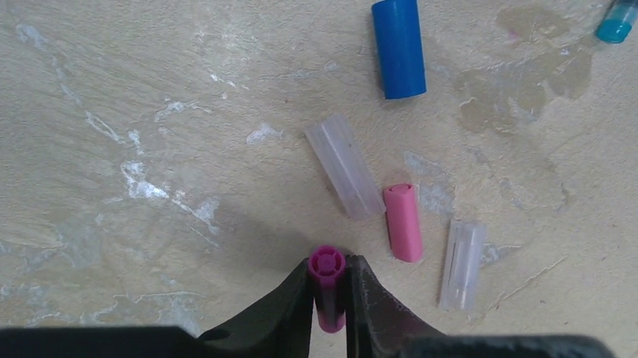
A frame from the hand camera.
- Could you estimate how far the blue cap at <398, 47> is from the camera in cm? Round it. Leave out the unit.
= 12
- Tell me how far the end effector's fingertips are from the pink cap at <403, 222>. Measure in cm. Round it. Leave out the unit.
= 3
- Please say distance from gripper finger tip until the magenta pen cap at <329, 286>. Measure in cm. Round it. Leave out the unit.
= 3
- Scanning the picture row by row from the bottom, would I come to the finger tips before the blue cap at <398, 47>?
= yes
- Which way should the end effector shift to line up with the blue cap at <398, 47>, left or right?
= right
